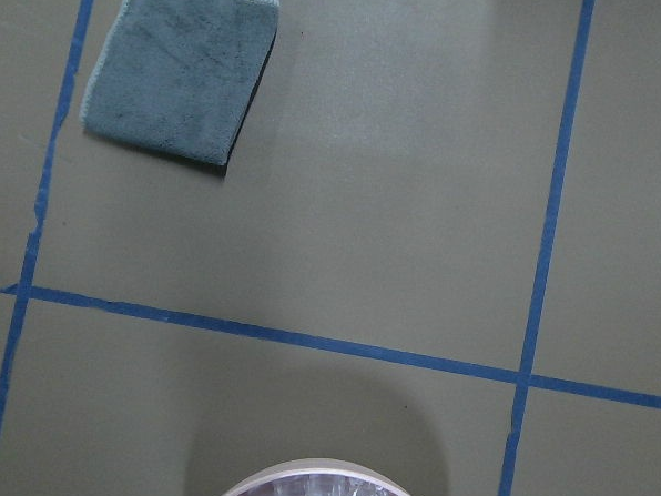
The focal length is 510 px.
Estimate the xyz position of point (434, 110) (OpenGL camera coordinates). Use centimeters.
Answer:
(8.5, 11.2, -41.9)

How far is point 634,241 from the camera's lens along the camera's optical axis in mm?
418

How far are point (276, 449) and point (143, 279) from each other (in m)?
0.17

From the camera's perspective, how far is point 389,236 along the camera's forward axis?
414mm

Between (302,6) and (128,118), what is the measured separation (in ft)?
0.55

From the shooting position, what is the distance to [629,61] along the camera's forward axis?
424 mm

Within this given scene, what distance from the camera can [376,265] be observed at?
1.354 ft

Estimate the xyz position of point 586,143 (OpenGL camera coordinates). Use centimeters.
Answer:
(21.1, 8.6, -42.1)

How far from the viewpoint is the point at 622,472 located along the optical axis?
40.9 centimetres

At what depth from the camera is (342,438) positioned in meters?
0.41

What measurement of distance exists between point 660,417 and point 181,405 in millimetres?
387

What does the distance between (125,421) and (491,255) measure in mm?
319

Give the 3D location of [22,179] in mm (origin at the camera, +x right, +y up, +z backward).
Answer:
(-244, 54, -409)

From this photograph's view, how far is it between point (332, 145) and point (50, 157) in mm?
224

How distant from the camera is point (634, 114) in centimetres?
42.2

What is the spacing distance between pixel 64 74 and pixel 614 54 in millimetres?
451

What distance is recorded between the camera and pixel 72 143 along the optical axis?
412 mm

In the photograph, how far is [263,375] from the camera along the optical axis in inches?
16.00
